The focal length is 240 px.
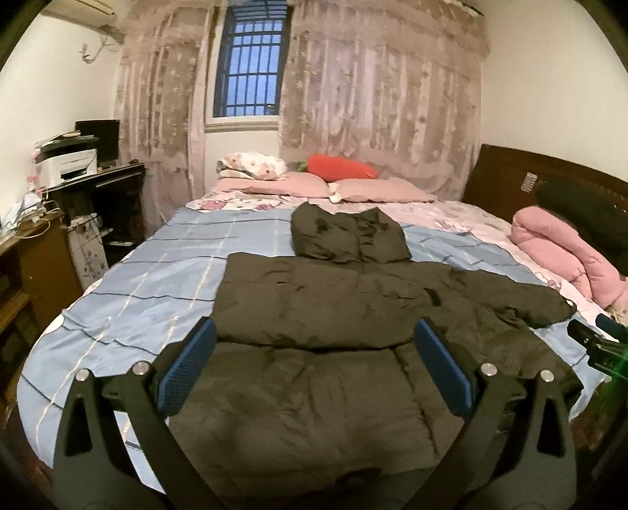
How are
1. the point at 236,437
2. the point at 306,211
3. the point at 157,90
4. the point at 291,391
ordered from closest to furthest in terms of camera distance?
the point at 236,437 < the point at 291,391 < the point at 306,211 < the point at 157,90

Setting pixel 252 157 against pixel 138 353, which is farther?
pixel 252 157

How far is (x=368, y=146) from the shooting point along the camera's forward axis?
1614 mm

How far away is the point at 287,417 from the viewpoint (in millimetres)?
188

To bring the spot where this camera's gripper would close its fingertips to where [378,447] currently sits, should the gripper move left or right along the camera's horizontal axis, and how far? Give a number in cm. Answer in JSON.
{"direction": "right", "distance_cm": 6.5}

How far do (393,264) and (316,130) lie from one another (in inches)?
51.86

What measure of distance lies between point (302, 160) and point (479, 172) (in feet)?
4.927

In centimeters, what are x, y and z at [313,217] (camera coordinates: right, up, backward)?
(-0.3, 8.4, -61.9)

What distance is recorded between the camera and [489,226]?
111.5cm

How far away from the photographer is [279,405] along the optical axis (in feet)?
0.665

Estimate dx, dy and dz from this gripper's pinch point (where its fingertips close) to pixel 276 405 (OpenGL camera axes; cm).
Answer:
(-3.7, -11.9, -7.0)

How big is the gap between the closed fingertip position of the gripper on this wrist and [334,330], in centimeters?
20.0

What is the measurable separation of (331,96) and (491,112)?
4.616 ft

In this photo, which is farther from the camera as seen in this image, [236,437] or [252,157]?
[252,157]

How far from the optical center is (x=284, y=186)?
4.315 ft

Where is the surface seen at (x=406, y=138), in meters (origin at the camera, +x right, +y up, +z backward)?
(0.700, 0.844, -1.594)

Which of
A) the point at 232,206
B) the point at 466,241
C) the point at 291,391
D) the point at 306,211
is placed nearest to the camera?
the point at 291,391

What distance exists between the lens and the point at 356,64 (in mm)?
1329

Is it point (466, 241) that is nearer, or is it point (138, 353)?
point (138, 353)

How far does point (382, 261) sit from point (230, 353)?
40.0 cm

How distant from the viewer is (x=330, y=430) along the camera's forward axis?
189 millimetres

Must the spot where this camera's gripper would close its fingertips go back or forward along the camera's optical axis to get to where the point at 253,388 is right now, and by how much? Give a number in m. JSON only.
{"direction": "forward", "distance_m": 0.086}

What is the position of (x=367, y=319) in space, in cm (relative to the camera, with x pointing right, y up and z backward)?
(7.7, -10.0, -33.0)

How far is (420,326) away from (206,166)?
1.845 metres

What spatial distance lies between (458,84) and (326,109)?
1184 millimetres

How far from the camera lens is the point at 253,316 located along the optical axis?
0.325 metres

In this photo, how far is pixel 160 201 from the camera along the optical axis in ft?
5.047
